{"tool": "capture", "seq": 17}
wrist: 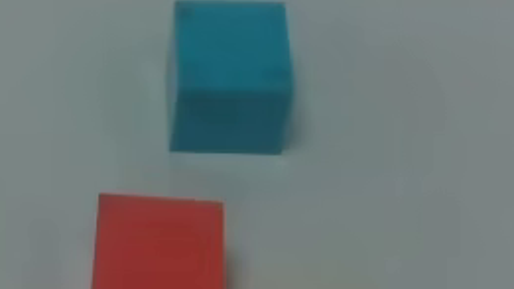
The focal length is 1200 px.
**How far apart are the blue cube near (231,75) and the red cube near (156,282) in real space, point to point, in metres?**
0.084 m

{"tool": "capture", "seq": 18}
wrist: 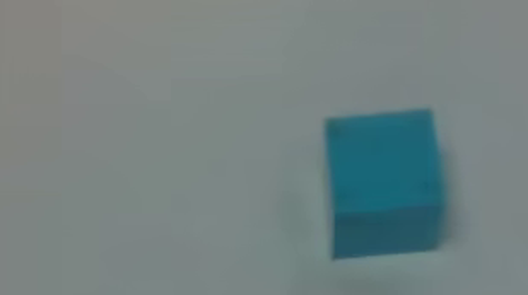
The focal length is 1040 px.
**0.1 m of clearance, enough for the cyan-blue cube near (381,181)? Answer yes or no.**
yes

